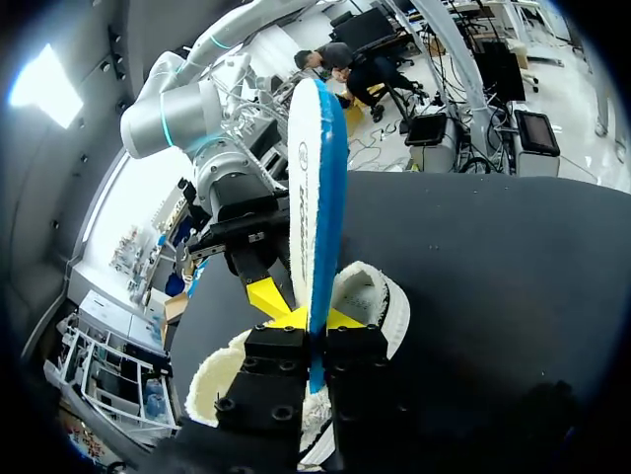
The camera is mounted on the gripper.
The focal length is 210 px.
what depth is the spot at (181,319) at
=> It's roughly 53.6 cm from the lens.
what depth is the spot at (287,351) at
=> It's roughly 7.2 cm from the lens.
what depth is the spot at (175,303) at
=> It's roughly 118.0 cm from the lens.
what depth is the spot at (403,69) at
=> It's roughly 222.9 cm from the lens.
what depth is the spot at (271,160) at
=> It's roughly 204.8 cm from the lens.
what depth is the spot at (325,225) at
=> It's roughly 6.9 cm from the lens.
